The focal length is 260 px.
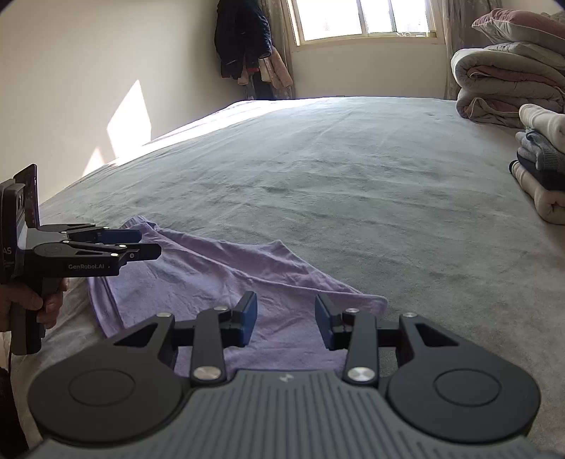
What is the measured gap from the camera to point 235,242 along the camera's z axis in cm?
30.6

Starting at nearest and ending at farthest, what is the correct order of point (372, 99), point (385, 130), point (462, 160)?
point (462, 160)
point (385, 130)
point (372, 99)

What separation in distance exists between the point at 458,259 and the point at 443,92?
234.8 centimetres

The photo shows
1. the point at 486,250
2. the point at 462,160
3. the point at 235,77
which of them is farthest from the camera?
the point at 235,77

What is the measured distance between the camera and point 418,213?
29.3cm

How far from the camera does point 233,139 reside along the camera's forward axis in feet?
2.569

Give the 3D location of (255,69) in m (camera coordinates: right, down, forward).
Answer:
(-0.276, -1.596, 2.169)

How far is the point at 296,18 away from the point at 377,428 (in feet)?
9.878

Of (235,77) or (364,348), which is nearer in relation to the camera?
(364,348)

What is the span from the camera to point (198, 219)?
1.220 ft

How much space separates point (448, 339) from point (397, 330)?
0.87 inches

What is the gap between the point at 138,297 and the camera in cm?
24.3

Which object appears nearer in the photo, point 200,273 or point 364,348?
point 364,348

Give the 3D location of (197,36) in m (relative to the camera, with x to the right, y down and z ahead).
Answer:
(-0.830, -1.902, 1.890)

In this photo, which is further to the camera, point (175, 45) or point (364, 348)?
point (175, 45)

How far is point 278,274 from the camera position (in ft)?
0.792

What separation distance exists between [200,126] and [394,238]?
1.233m

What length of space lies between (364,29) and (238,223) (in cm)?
257.9

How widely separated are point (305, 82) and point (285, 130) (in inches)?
78.98

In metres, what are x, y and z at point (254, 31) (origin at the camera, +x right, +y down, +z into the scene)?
(-0.276, -1.864, 1.877)

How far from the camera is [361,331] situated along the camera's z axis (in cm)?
7.9

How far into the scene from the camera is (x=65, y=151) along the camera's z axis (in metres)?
1.215

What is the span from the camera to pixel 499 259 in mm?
199
